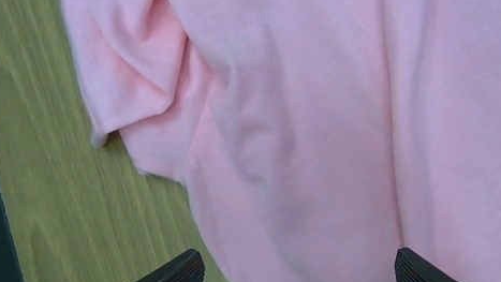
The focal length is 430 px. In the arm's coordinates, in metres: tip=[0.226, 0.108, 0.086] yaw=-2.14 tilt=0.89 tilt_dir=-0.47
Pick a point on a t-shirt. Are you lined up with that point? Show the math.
T-shirt: pixel (351, 104)
Where the gripper would land if lowered straight down: (319, 242)
Error right in the picture ~ 0.018 m
Error up in the picture ~ 0.071 m
Picture right, in the arm's axes = (cos(yaw), sin(yaw)) = (cos(-2.14), sin(-2.14)) = (-0.539, -0.842)
Picture up, in the arm's axes = (-sin(yaw), cos(yaw)) = (0.842, -0.539)
Move = error right * picture right + error up * picture up = 0.018 * (-0.539, -0.842) + 0.071 * (0.842, -0.539) = (0.050, -0.053) m
Target = tip + move = (0.226, 0.108) + (0.050, -0.053) = (0.276, 0.055) m
Length of the move = sqrt(0.050**2 + (-0.053)**2) = 0.073 m
Lined up (within 0.02 m)? 0.073 >= 0.02, so no
